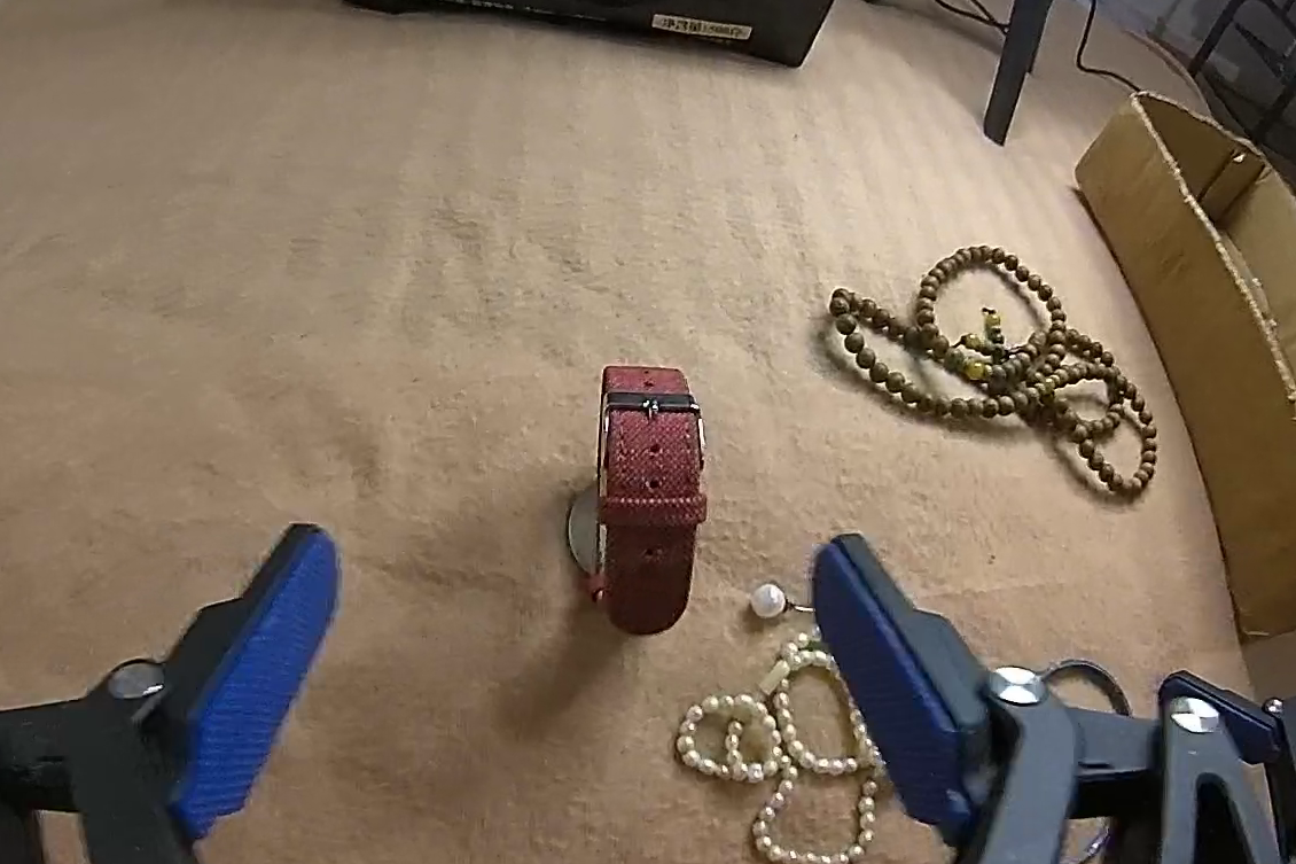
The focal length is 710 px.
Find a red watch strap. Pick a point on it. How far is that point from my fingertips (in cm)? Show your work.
Where the fingertips would meet: pixel (565, 535), depth ≈ 13.1 cm
Red watch strap: pixel (650, 508), depth ≈ 13.3 cm
Forward = object depth - fingertip depth = 13.3 - 13.1 = 0.2 cm
Right of the fingertips ≈ 1.6 cm
Down from the fingertips ≈ -0.4 cm
Straight-line distance = √(forward² + right² + down²) = √(0.2² + 1.6² + (-0.4)²) = 1.7 cm
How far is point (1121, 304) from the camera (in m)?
0.253
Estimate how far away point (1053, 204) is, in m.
0.287
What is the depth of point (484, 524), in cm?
17.9
